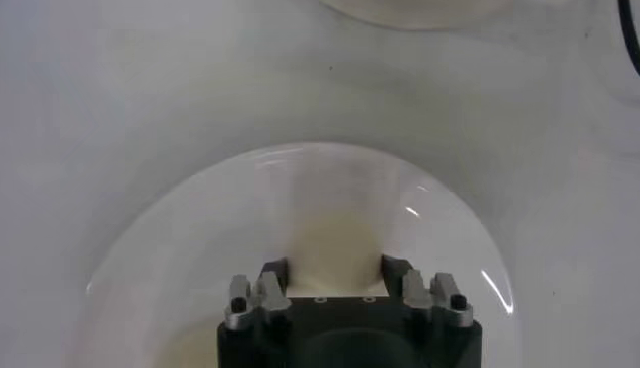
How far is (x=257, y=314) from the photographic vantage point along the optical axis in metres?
0.151

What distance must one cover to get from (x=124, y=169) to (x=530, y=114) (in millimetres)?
320

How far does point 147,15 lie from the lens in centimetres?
22.8

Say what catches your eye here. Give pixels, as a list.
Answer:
- baozi (332, 250)

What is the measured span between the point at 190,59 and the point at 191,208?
103 millimetres

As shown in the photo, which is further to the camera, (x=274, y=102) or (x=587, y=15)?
(x=587, y=15)

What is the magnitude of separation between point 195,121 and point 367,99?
12.6 cm

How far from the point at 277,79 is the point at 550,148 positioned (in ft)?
0.782

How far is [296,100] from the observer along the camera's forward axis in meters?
0.247

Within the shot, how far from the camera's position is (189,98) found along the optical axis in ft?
0.767

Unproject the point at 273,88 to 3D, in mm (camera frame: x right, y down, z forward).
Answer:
(-33, -69, 244)

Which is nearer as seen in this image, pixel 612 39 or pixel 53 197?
pixel 53 197

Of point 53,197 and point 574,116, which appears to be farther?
point 574,116

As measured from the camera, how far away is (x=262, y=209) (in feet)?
0.771

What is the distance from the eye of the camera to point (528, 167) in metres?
0.284

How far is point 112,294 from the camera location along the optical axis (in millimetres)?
223

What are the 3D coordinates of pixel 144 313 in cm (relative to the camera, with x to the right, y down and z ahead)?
(-11.9, 8.8, 22.7)

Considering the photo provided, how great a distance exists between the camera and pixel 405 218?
25.2 cm
